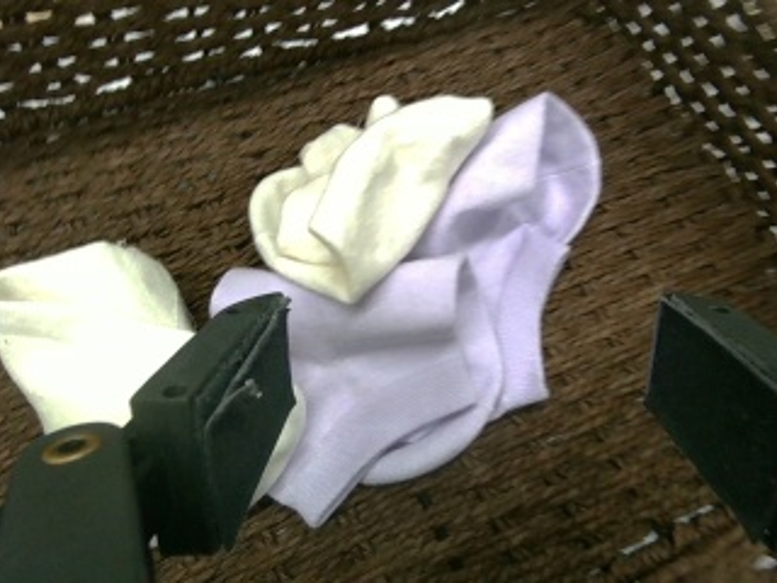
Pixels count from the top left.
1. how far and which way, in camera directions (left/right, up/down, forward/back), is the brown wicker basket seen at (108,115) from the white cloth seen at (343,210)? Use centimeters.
11 centimetres to the left / 5 centimetres up / 7 centimetres forward
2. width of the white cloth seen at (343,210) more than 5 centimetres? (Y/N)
Y
